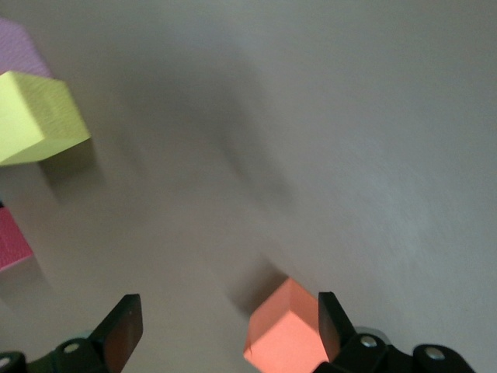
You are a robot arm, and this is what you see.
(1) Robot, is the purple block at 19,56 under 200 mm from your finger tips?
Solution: No
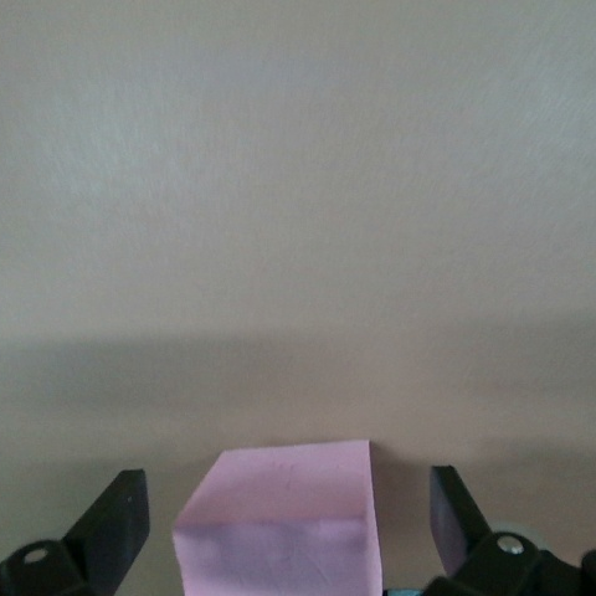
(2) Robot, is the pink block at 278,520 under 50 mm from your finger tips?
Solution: Yes
